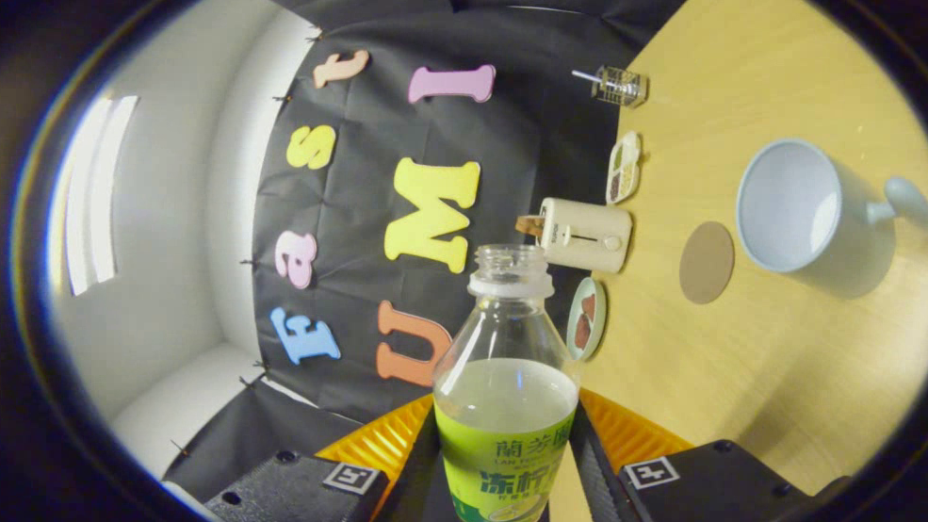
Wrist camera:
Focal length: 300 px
Is the pixel column number of the round brown coaster at column 708, row 262 higher than that of the image's centre column?
Answer: yes
Suppose a fan blew on the round brown coaster at column 708, row 262 from the side that faces away from the centre of the picture. Which way would it get pushed, right or left?
Answer: left
